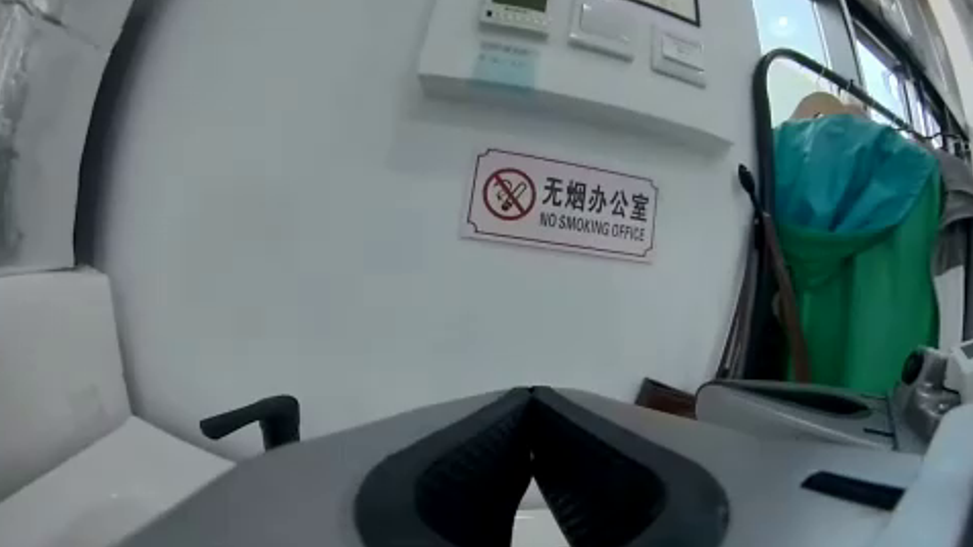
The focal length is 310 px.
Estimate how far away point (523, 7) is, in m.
0.324
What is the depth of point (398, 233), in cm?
35.5
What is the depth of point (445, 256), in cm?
36.3
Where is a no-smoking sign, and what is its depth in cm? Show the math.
Position in the image: (541, 203)
Opposite edges: (472, 192), (654, 218)
Apparent size = √((654 − 472)² + (218 − 192)²) = 184 px
Actual size ≈ 24.2 cm
Depth = focal length × actual size ÷ apparent size = 310 × 24.2 ÷ 184 = 40.8 cm
